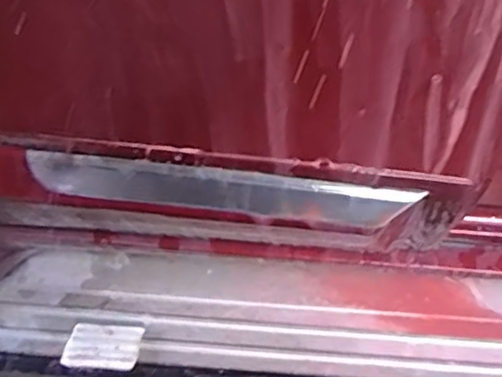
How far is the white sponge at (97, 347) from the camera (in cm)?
67.6
